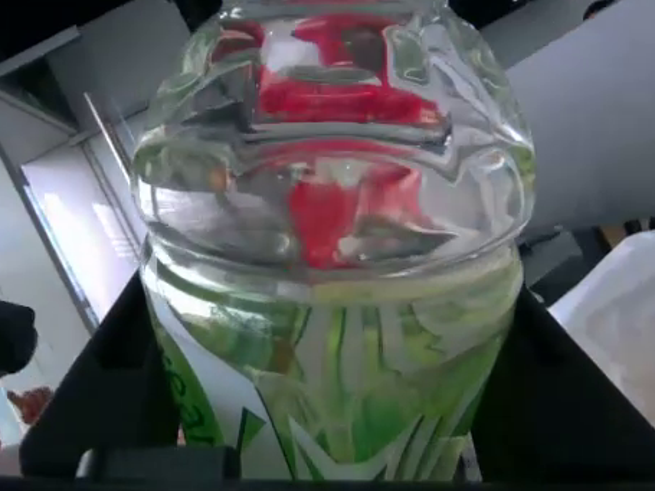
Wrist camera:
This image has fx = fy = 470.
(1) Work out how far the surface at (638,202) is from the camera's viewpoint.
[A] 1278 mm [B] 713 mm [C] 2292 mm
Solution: B
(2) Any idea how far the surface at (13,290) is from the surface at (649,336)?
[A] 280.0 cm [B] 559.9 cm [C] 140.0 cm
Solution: A
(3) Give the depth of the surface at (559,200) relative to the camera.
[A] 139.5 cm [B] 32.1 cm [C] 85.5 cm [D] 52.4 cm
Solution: C
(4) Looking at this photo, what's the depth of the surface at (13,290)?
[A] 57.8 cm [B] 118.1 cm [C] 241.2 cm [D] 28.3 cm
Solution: C
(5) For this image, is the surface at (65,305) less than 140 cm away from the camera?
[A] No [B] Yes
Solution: A
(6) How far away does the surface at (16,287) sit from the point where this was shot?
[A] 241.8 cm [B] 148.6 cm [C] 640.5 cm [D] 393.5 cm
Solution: A
